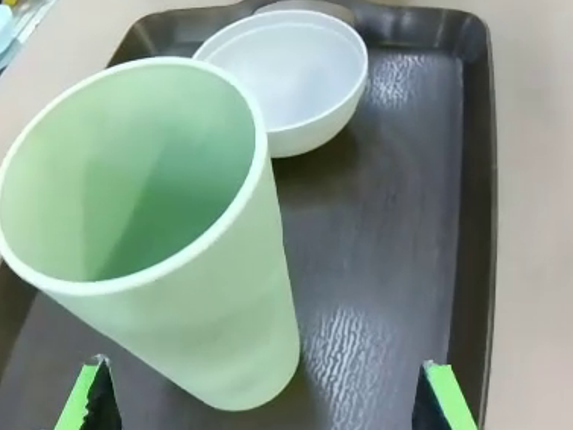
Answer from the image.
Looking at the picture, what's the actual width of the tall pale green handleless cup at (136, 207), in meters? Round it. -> 0.11 m
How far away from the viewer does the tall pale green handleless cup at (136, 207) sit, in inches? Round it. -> 9 in
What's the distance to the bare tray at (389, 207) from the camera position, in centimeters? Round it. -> 32 cm
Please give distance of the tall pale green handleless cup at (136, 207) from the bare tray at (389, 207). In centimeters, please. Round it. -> 16 cm
